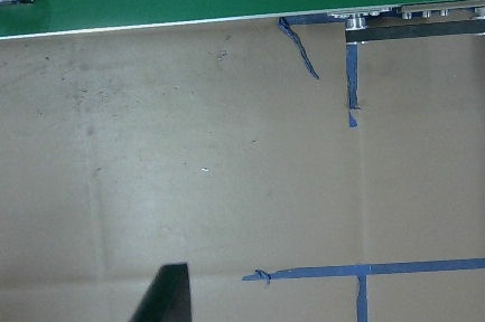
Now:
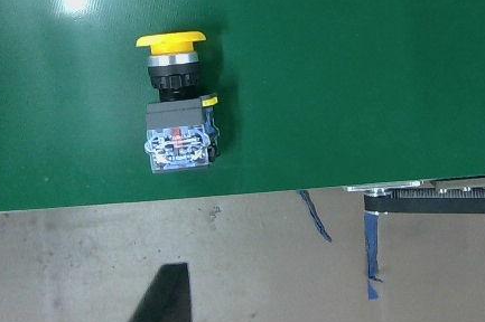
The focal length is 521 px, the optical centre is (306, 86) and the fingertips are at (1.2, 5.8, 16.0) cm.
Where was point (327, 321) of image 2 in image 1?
[315, 146]
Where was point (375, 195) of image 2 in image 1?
[354, 28]
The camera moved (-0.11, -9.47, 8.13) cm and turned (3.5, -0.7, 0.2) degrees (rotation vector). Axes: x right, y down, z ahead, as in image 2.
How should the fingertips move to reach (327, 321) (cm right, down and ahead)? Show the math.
Match in image 1: (315, 146)
Lens distortion: small
Corrected for the turn = (315, 146) rotated by (-3.5, 0.7, -0.2) degrees = (322, 178)
Shift in y = 178 − 321 = -143 px
Pixels from centre = 178 − 86 = 92 px
Depth = (focal length × move down − pixels from centre × move ahead) ÷ shift = (521 × (-9.47) − 92 × 8.13) ÷ (-143) = (-4933.87 − 747.96) ÷ (-143) = -5681.83 ÷ (-143) = 39.7 cm
Right of the camera = (x − centre x) × depth ÷ focal length = (327 − 306) × 39.7 ÷ 521 = 1.6 cm
Down from the camera = (y − centre y) × depth ÷ focal length = (321 − 86) × 39.7 ÷ 521 = 17.9 cm
From the fingertips = (right, down, depth) − fingertips = (1.6, 17.9, 39.7) − (1.2, 5.8, 16.0) = (0.4, 12.1, 23.7) cm
Would closing now pinch that exact spot? no
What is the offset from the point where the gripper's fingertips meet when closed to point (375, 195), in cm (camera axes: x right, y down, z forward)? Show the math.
Match in image 1: (354, 28)
Lens distortion: small
Corrected for the turn = (354, 28) rotated by (-3.5, 0.7, -0.2) degrees = (360, 60)
Shift in y = 60 − 195 = -135 px
Pixels from centre = 60 − 86 = -26 px
Depth = (focal length × move down − pixels from centre × move ahead) ÷ shift = (521 × (-9.47) − (-26) × 8.13) ÷ (-135) = (-4933.87 − (-211.38)) ÷ (-135) = -4722.49 ÷ (-135) = 35.0 cm
Right of the camera = (x − centre x) × depth ÷ focal length = (375 − 306) × 35.0 ÷ 521 = 4.6 cm
Down from the camera = (y − centre y) × depth ÷ focal length = (195 − 86) × 35.0 ÷ 521 = 7.3 cm
From the fingertips = (right, down, depth) − fingertips = (4.6, 7.3, 35.0) − (1.2, 5.8, 16.0) = (3.4, 1.5, 19.0) cm
Would closing now pinch that exact spot? no
